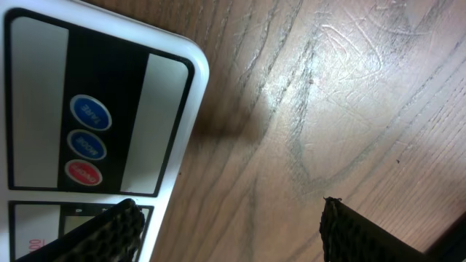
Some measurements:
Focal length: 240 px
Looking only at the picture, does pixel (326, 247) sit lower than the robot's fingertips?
yes
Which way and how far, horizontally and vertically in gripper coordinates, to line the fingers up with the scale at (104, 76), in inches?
left 1.7 inches, then up 2.1 inches
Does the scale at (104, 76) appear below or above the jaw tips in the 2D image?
above
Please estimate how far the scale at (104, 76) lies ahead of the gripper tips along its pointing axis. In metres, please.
0.008 metres
